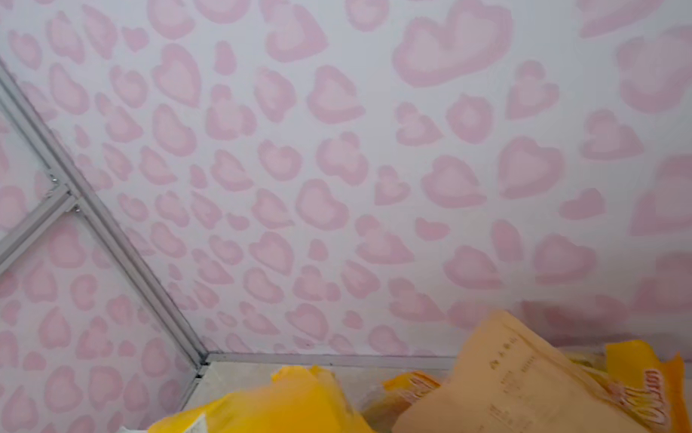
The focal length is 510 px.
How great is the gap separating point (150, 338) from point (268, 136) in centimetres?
47.8

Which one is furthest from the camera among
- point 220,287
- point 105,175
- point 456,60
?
point 220,287

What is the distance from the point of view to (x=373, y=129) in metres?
0.587

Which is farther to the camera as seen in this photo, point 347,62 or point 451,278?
point 451,278

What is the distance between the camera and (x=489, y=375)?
0.533 metres

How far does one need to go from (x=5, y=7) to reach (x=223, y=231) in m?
0.420

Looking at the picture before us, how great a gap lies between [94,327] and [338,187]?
19.25 inches

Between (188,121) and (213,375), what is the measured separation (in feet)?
1.461

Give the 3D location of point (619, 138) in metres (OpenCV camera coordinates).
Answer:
(0.223, -0.058, 0.521)

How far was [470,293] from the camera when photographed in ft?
2.193

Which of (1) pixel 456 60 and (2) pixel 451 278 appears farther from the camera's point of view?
(2) pixel 451 278

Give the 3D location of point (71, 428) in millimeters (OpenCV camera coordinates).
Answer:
(-446, 325, 721)

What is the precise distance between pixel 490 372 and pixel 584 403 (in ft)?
0.264

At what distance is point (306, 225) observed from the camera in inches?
27.26

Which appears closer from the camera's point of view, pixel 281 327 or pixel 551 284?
pixel 551 284

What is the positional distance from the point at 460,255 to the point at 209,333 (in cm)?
50.4

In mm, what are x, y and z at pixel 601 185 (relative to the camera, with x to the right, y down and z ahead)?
(223, -22, 549)

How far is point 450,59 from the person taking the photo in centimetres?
52.4

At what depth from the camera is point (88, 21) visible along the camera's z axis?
0.614m

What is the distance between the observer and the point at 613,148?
0.528m

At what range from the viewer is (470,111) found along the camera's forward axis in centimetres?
54.6

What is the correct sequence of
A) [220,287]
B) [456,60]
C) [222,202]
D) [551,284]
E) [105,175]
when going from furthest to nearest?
[220,287] > [105,175] > [222,202] > [551,284] > [456,60]

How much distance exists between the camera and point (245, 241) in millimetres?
744
